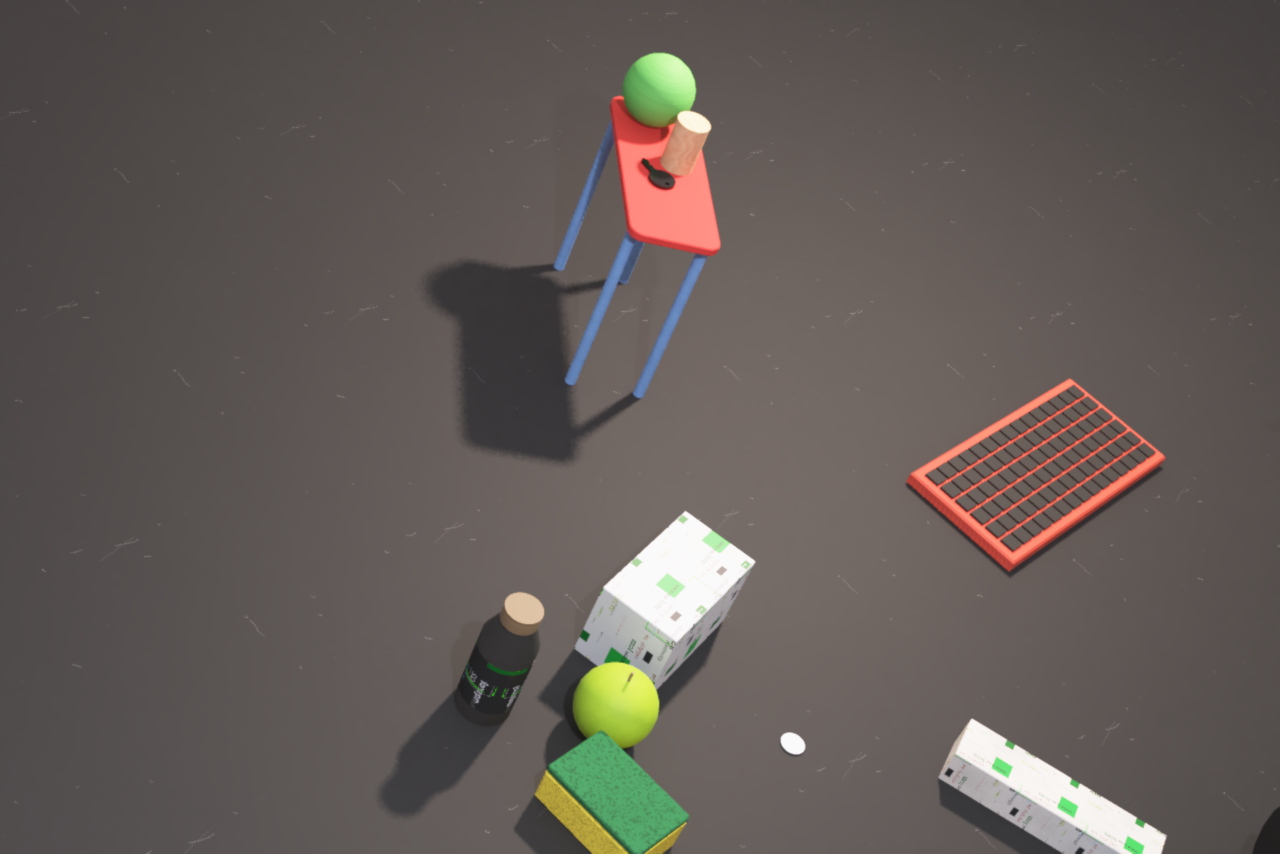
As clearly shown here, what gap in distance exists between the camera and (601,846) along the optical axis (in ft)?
4.643

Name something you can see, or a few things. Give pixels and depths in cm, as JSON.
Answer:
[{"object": "key", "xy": [659, 177], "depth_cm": 173.7}, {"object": "bottle", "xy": [500, 662], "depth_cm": 143.2}]

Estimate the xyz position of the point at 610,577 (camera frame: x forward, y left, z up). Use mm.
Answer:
(1640, 25, -126)

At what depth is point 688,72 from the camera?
5.810ft

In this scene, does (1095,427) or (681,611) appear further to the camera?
(1095,427)

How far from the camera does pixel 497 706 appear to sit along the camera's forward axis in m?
1.465

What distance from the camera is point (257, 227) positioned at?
1818 millimetres

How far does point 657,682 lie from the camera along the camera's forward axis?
1.545 m

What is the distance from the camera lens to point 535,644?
1.438 meters

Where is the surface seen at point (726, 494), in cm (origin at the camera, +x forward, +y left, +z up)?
(176.6, -7.8, -6.1)

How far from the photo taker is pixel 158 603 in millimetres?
1461

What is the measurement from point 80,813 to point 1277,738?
1062mm

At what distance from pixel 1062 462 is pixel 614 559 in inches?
20.94

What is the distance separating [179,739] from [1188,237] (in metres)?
1.497

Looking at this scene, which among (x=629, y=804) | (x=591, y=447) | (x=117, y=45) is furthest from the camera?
(x=117, y=45)

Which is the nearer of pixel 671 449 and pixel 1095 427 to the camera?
pixel 671 449

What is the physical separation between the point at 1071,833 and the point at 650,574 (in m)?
0.398

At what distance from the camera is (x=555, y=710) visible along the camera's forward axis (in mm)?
1515
